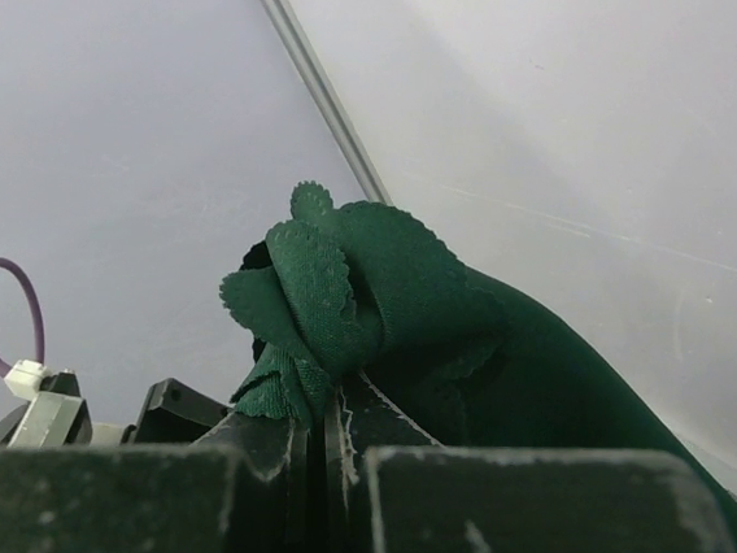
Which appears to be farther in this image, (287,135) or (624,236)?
(287,135)

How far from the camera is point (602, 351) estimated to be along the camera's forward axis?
25.06 inches

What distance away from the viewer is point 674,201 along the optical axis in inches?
16.39

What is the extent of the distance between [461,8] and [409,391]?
17.68 inches

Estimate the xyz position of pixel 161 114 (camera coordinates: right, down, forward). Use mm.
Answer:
(-313, -244, 824)

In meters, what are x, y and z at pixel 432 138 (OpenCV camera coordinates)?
(0.076, -0.168, 0.690)

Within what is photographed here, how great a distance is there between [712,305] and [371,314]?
16.38 inches

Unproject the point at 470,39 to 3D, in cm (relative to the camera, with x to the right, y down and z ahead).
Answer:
(9.0, -21.1, 50.8)

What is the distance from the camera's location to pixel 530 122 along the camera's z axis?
1.659ft

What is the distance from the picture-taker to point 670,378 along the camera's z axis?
21.85 inches

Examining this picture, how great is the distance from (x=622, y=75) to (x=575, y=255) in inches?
8.55

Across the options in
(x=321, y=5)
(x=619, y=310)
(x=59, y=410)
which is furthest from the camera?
(x=321, y=5)

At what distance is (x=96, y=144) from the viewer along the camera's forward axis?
80.1 centimetres

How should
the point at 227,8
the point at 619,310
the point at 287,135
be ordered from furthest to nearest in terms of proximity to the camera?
the point at 287,135 > the point at 227,8 > the point at 619,310

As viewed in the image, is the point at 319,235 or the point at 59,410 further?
the point at 59,410

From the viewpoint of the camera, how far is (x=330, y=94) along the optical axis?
0.89 metres

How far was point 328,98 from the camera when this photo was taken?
89.6 cm

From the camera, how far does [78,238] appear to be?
0.83m

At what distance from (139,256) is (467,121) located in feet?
1.83

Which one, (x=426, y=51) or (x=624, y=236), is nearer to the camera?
(x=624, y=236)

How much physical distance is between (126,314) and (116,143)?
27.4 cm

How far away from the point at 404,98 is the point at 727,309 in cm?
42.1

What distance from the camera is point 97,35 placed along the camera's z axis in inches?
30.02
